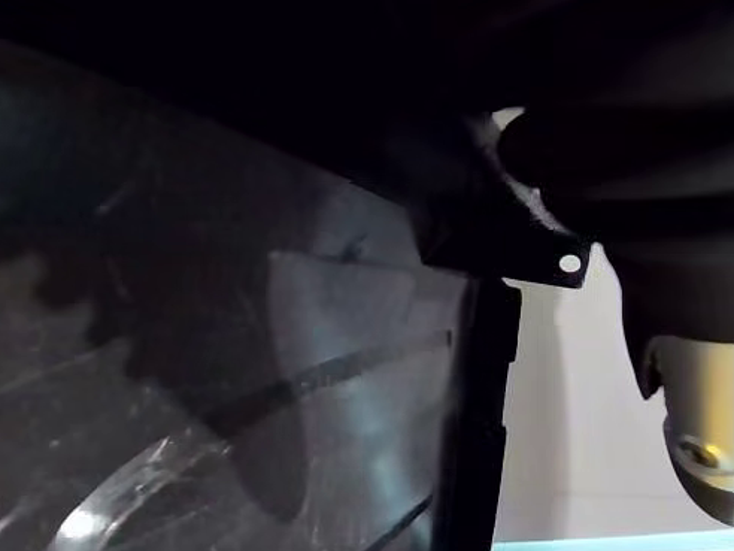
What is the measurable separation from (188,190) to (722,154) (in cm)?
9.1

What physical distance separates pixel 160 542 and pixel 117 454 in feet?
0.050

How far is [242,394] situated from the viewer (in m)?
0.113

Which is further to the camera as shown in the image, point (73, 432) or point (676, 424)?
point (676, 424)

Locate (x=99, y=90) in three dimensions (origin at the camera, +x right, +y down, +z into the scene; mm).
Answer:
(-46, -31, 77)

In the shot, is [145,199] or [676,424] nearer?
[145,199]

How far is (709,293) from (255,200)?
0.105 metres

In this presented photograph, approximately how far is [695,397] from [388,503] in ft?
0.337

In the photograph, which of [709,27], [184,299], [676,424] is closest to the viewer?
[709,27]

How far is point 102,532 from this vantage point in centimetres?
6.2

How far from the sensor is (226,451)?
0.344ft

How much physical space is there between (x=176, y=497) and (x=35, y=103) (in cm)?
7.2

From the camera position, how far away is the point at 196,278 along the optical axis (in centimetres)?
9.4

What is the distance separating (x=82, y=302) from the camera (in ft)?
0.214

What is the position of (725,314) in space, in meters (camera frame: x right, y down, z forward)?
(0.082, 0.009, 0.102)

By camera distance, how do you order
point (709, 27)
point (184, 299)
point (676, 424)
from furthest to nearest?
1. point (676, 424)
2. point (184, 299)
3. point (709, 27)

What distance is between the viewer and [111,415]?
0.068m

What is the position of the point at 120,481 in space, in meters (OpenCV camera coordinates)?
(-0.036, 0.030, 0.067)

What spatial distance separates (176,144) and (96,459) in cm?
5.2

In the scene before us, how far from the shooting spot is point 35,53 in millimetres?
68

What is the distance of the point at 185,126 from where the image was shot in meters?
0.085

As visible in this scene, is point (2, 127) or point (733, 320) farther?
point (733, 320)

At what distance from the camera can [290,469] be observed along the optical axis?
124 mm
